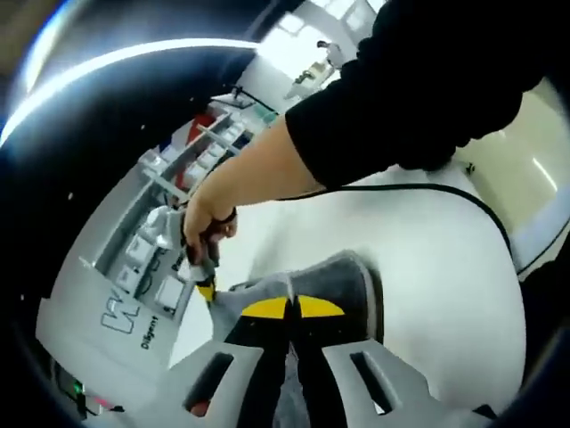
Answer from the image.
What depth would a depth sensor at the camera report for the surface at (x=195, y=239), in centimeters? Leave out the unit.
27.5
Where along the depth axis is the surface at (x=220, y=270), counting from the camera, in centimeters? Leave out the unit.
62.5
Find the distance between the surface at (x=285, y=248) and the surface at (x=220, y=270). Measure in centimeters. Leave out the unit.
41.0
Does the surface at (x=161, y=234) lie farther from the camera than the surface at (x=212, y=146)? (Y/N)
N
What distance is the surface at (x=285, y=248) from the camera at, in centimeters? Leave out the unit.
32.1
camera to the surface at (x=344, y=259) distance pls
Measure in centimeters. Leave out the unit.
17.9
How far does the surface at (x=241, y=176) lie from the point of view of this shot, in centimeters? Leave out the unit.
22.2
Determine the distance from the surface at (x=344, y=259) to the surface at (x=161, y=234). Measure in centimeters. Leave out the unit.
28.7
